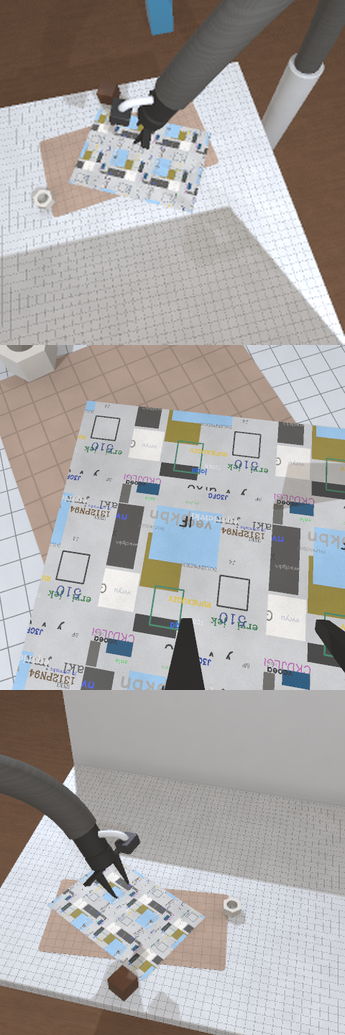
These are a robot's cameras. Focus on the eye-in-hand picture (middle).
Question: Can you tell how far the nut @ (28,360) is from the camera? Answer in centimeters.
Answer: 22.0 cm

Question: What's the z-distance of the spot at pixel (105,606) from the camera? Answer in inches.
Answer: 7.5 in

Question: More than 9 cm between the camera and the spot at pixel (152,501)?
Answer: Yes

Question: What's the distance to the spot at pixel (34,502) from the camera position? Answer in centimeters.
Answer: 20.9 cm

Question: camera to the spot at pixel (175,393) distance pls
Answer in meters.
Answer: 0.233 m

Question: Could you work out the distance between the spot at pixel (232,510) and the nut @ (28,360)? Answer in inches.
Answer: 7.3 in

